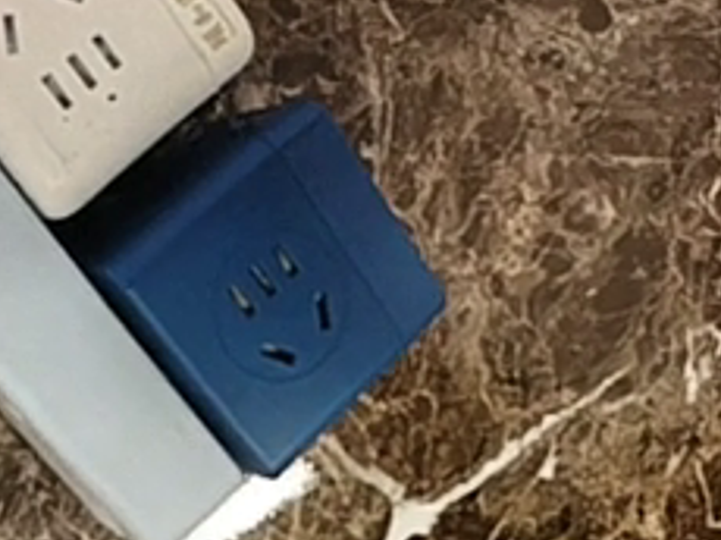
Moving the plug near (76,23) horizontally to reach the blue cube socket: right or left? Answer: right
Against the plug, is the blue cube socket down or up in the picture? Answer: down
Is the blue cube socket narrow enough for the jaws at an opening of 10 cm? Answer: Yes
